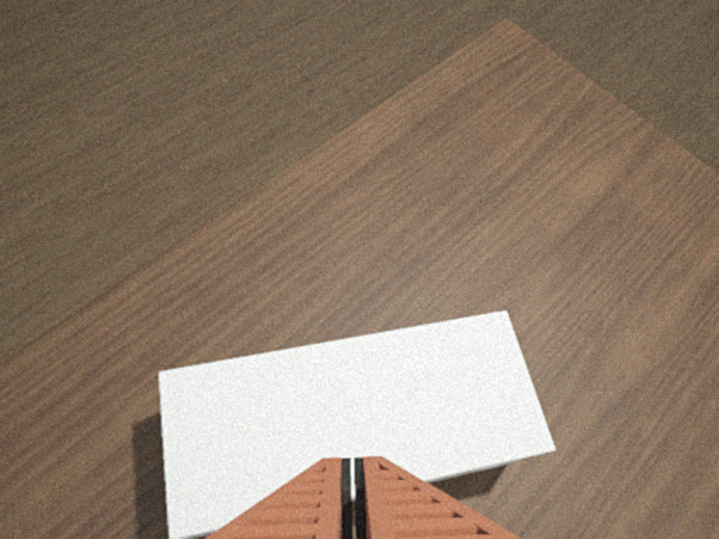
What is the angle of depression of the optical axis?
63°.
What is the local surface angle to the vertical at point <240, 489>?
90°.
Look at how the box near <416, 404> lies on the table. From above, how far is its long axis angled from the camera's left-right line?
12°.
